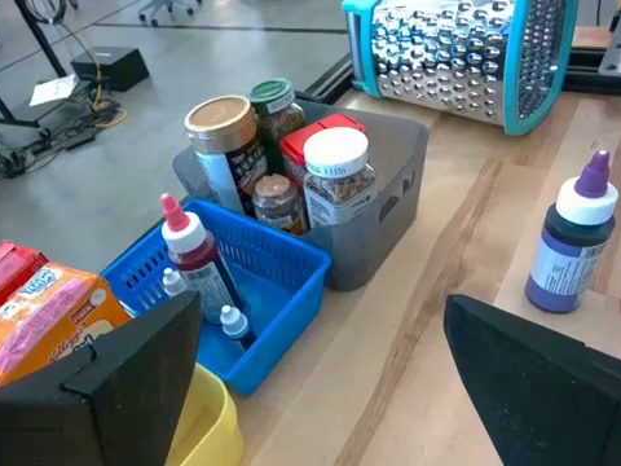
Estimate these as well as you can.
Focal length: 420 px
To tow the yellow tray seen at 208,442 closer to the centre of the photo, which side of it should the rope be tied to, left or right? right
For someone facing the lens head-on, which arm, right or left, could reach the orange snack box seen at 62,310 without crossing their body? right
